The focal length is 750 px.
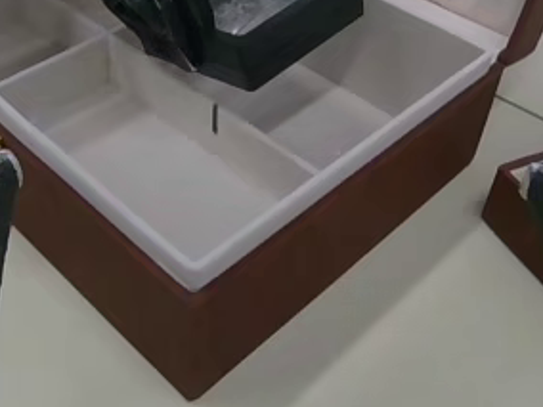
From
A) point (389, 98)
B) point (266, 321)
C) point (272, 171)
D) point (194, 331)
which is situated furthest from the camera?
point (389, 98)

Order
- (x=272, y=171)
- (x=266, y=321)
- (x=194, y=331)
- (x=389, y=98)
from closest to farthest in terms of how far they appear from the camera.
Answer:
1. (x=194, y=331)
2. (x=266, y=321)
3. (x=272, y=171)
4. (x=389, y=98)

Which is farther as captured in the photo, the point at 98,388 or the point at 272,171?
the point at 272,171

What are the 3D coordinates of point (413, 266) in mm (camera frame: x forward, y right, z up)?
(293, 53, -23)

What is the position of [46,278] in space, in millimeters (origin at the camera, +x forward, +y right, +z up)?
(273, -82, -27)

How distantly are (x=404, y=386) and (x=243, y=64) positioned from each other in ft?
0.41

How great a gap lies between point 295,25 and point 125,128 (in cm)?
8.8

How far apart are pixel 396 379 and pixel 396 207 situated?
2.44 inches

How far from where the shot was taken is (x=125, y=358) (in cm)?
25.5

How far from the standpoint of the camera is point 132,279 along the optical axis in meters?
0.23

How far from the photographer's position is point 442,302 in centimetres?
28.3

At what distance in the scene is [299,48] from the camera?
0.961ft

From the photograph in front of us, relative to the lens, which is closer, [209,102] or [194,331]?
[194,331]

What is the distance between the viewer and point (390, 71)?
0.34 metres

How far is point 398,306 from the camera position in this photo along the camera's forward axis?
0.28 metres

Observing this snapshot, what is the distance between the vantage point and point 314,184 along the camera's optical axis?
23.3cm

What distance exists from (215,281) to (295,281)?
0.141ft

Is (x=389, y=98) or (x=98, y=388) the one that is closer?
(x=98, y=388)

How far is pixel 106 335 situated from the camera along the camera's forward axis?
0.26m

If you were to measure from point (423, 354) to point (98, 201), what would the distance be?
0.407 feet

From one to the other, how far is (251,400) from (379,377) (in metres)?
0.04

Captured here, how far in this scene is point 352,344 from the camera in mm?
267

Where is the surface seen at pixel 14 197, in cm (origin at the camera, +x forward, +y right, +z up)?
(9.9, -3.5, 0.1)
